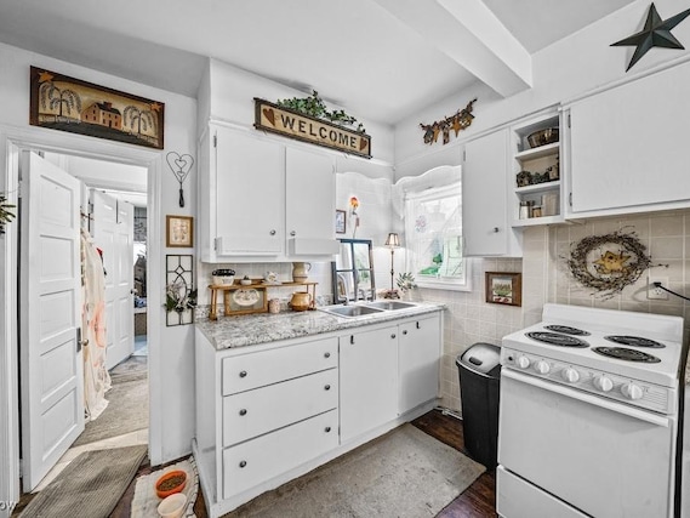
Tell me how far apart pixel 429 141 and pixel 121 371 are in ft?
14.2

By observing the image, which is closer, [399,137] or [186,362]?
[186,362]

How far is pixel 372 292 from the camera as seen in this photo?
3071 millimetres

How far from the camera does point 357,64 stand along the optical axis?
210 centimetres

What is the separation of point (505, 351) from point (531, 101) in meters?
1.65

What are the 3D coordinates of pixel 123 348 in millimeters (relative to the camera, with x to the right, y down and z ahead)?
(-2948, 1189, 3997)

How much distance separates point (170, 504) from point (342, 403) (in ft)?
3.61

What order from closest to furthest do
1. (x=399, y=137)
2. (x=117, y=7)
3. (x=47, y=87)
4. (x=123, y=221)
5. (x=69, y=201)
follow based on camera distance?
(x=117, y=7) < (x=47, y=87) < (x=69, y=201) < (x=399, y=137) < (x=123, y=221)

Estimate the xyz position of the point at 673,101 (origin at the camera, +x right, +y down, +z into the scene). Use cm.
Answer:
(160, -77, 154)

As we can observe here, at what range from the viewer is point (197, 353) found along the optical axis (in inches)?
86.1

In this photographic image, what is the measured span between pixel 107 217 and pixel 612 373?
472cm

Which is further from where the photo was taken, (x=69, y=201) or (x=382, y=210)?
(x=382, y=210)

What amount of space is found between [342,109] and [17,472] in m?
3.29

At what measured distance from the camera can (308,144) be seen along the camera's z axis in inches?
94.6

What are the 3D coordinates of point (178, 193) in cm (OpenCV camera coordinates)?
(-122, -48, 222)

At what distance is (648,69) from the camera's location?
1612 mm

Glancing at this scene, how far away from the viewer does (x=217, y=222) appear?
1983 millimetres

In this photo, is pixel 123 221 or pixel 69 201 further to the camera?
pixel 123 221

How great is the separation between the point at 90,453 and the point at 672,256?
3.90 metres

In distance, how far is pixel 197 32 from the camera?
5.65ft

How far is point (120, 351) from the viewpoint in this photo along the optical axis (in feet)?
12.9

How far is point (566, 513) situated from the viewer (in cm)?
142

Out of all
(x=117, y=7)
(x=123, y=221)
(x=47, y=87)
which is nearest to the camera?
(x=117, y=7)
